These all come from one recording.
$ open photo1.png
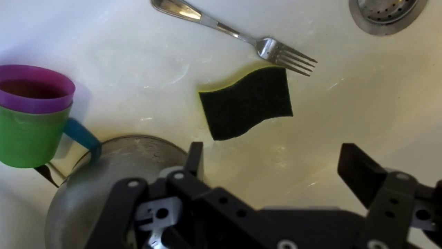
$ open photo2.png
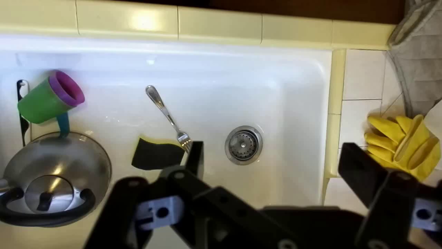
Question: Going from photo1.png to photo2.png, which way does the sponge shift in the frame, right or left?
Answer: left

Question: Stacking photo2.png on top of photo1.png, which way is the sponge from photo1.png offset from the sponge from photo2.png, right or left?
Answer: right

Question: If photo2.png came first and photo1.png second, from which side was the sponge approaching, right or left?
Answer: left

